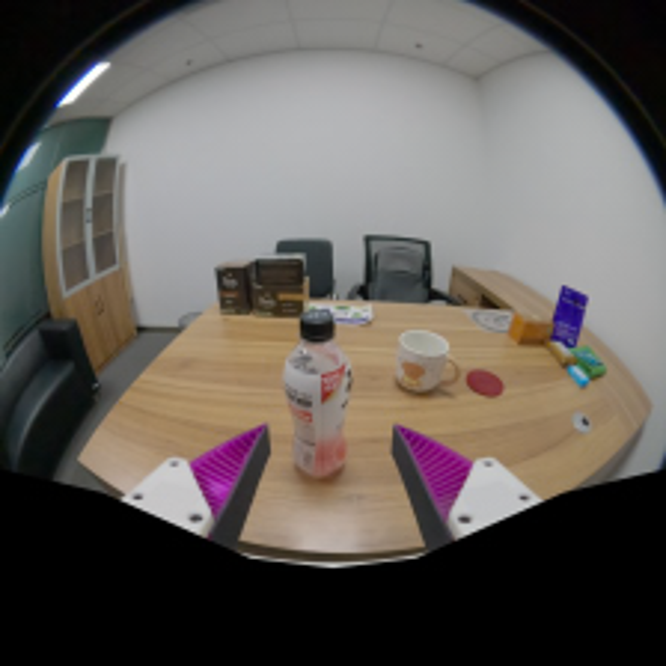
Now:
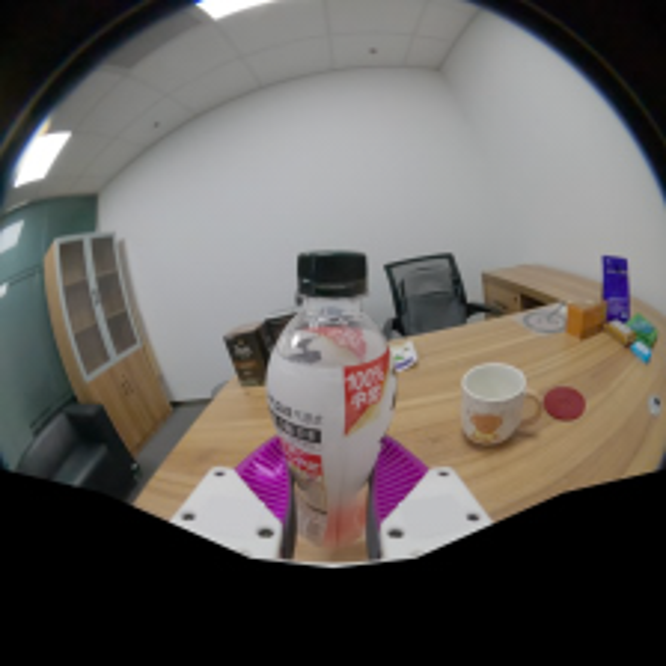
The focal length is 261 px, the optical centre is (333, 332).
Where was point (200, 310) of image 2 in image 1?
[183, 241]
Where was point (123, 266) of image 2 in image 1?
[120, 188]
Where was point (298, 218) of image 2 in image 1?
[297, 174]
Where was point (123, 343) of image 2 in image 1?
[104, 263]
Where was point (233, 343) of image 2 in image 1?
[222, 274]
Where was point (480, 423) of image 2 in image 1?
[407, 370]
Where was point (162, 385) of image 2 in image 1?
[131, 308]
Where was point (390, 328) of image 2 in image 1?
[356, 292]
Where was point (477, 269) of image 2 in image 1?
[449, 262]
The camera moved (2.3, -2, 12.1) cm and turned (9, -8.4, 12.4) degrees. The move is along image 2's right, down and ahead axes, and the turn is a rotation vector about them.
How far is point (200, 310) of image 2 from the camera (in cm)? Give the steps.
Match in image 1: (183, 241)
Lens distortion: too large to triangulate
Depth by eye ≈ 188.8 cm
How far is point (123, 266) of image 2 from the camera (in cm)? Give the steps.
Match in image 1: (120, 188)
Lens distortion: too large to triangulate
Depth by eye ≈ 174.4 cm
